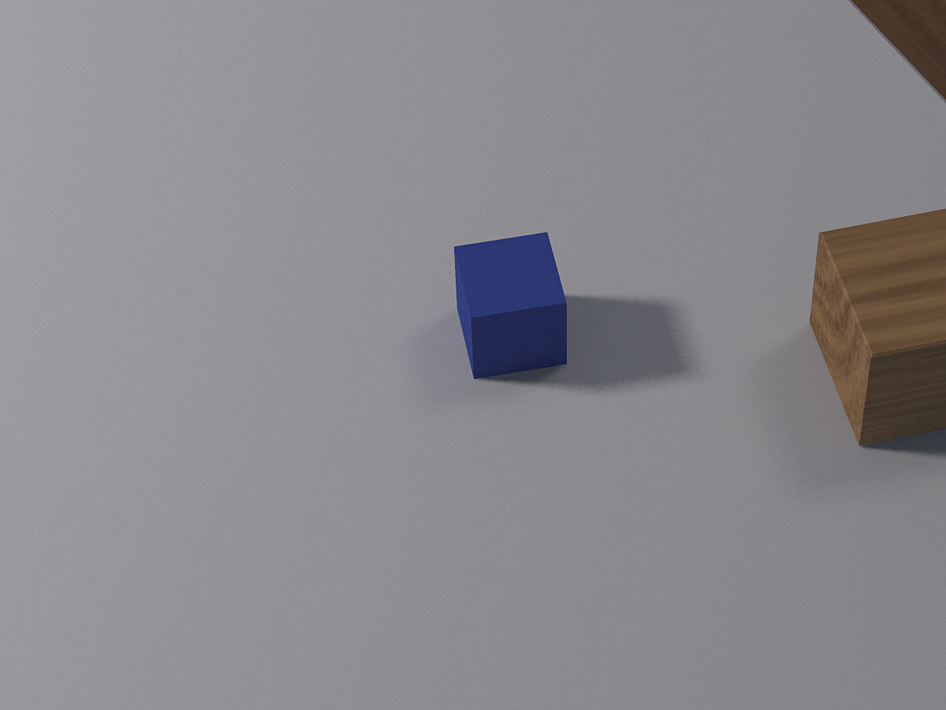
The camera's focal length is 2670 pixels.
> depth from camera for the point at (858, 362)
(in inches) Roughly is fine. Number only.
21
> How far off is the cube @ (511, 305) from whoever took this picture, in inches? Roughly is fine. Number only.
22
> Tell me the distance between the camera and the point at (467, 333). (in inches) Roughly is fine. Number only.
22
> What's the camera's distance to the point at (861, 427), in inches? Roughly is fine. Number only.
22
